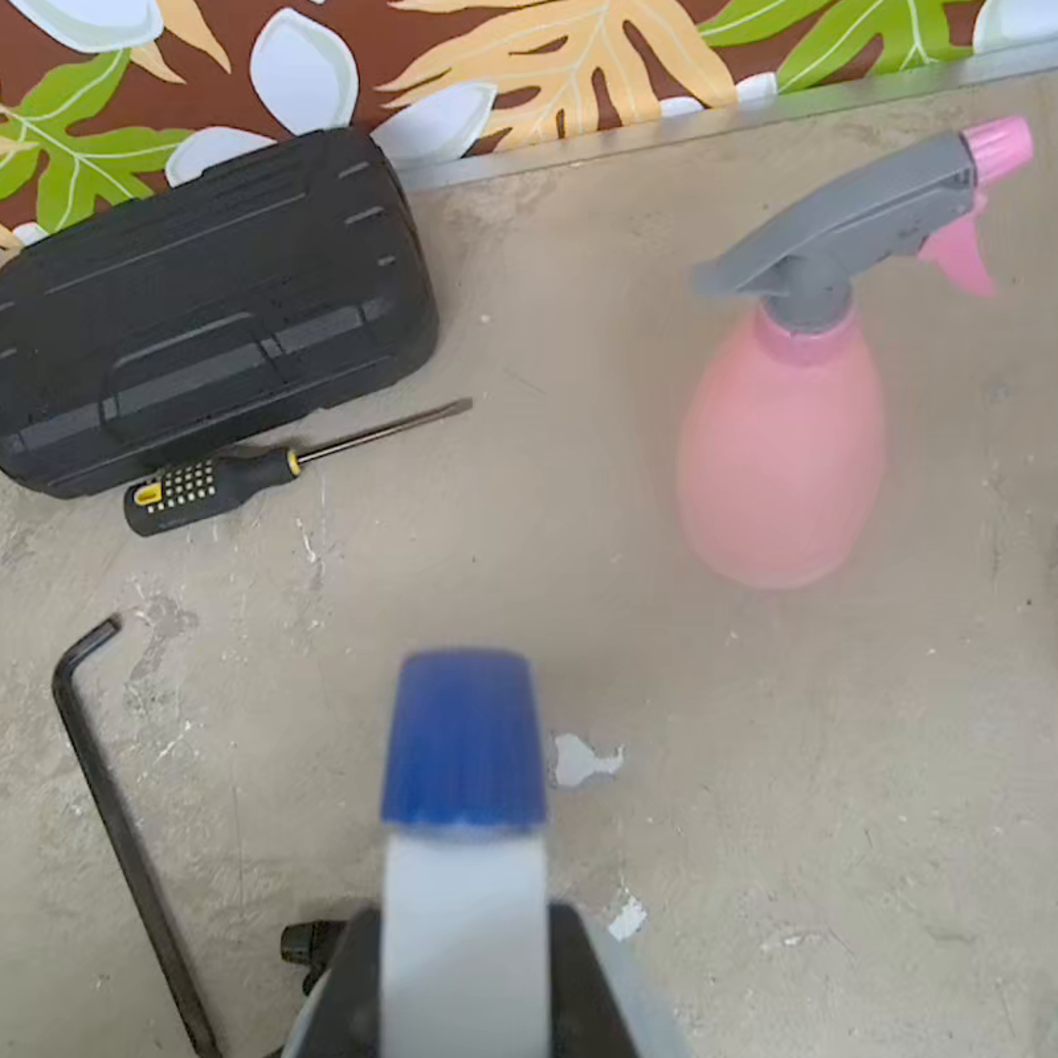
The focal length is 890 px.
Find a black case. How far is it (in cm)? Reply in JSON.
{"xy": [208, 307], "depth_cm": 45.7}
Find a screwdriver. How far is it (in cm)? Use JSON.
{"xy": [276, 468], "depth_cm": 47.4}
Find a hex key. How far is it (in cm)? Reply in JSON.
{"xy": [126, 834], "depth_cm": 41.9}
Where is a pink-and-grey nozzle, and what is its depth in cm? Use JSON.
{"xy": [852, 224], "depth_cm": 25.1}
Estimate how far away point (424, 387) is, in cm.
49.1
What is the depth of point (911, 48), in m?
0.522
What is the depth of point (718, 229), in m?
0.490
